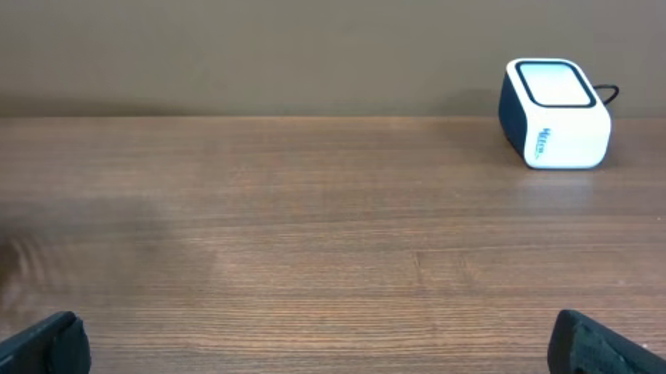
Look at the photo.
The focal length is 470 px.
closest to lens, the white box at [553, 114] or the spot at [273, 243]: spot at [273, 243]
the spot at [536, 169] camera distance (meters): 0.51
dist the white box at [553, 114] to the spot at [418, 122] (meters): 0.17
